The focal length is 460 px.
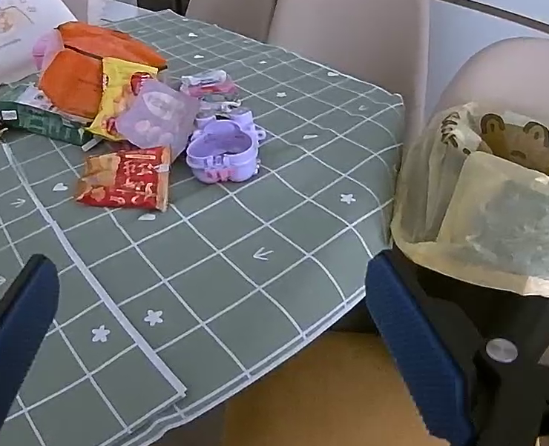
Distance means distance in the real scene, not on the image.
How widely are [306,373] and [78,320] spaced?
0.289m

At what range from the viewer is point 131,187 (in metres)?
0.389

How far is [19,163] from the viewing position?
1.432 feet

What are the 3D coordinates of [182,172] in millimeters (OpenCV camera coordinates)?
(-88, -48, 430)

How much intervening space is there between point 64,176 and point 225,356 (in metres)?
0.263

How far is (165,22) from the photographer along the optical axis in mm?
799

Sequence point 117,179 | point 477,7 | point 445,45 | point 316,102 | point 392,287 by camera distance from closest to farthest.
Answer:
point 392,287, point 117,179, point 316,102, point 477,7, point 445,45

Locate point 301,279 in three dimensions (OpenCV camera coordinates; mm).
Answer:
(21, 43, 339)

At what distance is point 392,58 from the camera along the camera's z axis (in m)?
1.043

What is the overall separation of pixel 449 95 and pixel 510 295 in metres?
0.252

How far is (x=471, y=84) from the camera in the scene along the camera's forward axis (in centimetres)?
48.4

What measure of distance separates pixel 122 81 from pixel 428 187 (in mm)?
337

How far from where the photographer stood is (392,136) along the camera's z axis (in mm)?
489

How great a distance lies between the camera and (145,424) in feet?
0.800

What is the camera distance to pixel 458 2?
3.338 feet

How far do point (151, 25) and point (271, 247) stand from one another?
627mm

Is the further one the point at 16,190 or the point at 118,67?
the point at 118,67

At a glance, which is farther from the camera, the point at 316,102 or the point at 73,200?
the point at 316,102

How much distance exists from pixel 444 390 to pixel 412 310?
22 millimetres

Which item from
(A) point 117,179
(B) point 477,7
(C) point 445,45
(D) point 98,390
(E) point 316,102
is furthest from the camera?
(C) point 445,45

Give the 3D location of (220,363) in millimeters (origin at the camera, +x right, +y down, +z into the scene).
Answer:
(-32, 92, 284)

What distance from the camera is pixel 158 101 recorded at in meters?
0.435

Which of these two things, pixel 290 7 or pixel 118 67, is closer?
pixel 118 67
